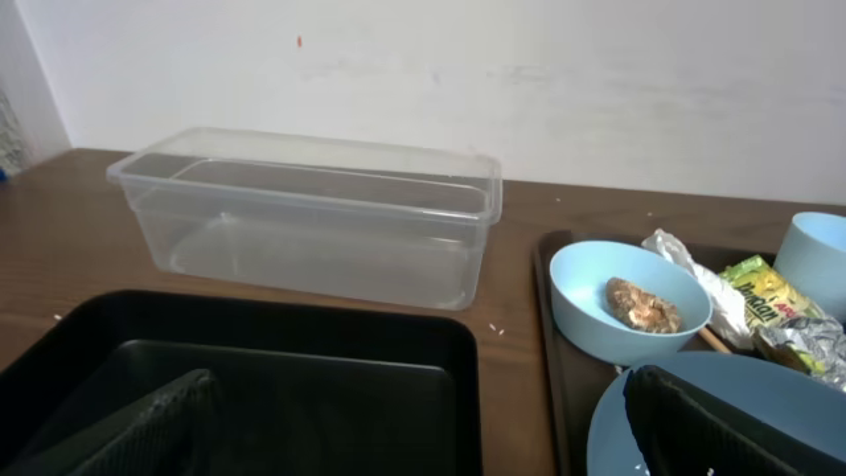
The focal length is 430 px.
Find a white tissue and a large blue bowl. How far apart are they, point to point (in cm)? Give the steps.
White tissue: at (662, 243), depth ≈ 37.2 cm
Large blue bowl: at (591, 262), depth ≈ 38.9 cm
Difference in the image plane ≈ 5.9 cm
Depth difference = 38.9 - 37.2 = 1.7 cm
Straight-line distance = √(difference in the image plane² + depth difference²) = √(5.9² + 1.7²) = 6.1 cm
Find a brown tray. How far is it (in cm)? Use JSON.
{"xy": [579, 376], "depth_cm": 30.9}
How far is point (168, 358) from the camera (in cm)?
29.9
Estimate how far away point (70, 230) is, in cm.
43.8
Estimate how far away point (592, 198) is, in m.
0.580
